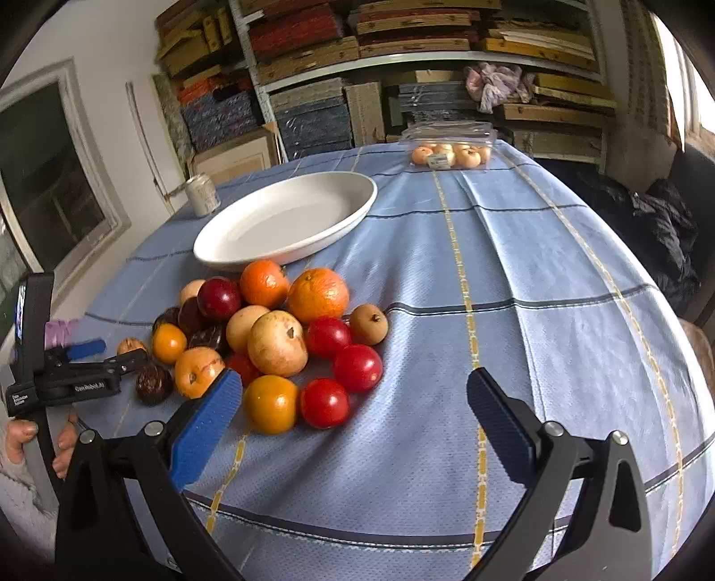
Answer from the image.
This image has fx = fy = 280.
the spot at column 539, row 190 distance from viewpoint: 313 millimetres.
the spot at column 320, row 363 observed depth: 192 millimetres.
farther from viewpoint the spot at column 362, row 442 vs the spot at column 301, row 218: The spot at column 301, row 218.
